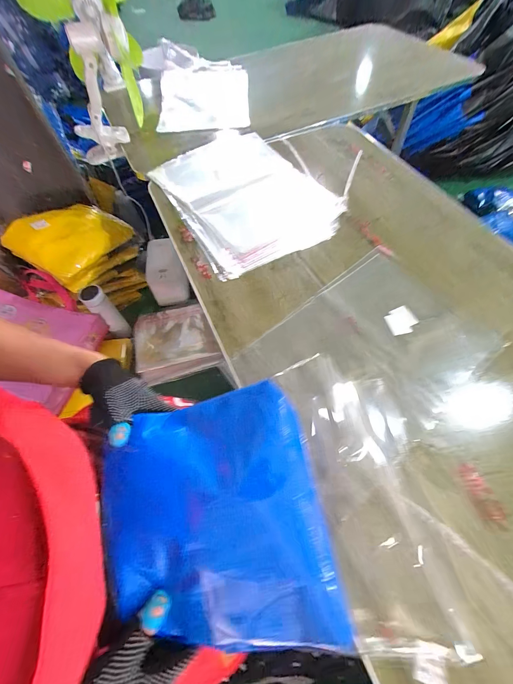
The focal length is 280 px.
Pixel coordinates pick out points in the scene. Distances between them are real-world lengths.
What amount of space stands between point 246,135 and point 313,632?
948mm

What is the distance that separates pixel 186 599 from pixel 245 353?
11.54 inches

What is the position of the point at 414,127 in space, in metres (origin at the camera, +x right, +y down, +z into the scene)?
(0.695, -0.944, 1.247)

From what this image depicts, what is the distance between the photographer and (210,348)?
0.918m

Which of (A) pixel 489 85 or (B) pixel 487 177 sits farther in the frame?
(B) pixel 487 177

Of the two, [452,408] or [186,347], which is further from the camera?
[186,347]

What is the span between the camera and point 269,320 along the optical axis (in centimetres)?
48.7

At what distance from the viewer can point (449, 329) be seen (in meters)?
0.469

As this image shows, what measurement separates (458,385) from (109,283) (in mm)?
997

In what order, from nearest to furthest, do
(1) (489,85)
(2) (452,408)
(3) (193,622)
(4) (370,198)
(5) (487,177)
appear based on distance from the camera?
(3) (193,622) → (2) (452,408) → (4) (370,198) → (1) (489,85) → (5) (487,177)

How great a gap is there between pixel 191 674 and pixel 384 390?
40.5 centimetres

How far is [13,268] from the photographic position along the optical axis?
85.7 cm

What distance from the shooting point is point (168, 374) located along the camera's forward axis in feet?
3.013

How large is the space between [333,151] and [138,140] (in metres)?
0.588

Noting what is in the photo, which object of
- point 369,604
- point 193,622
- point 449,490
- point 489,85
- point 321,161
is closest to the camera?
point 193,622

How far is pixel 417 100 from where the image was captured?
112.9 cm

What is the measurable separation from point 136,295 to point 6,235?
0.389m

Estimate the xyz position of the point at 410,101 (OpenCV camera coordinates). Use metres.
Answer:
(0.609, -0.950, 1.116)

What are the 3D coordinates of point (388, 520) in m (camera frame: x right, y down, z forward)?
(0.155, 0.210, 0.333)

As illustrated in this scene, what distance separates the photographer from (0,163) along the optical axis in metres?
0.803

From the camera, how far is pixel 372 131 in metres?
1.290

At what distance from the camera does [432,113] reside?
3.958ft

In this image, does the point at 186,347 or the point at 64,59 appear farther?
the point at 64,59
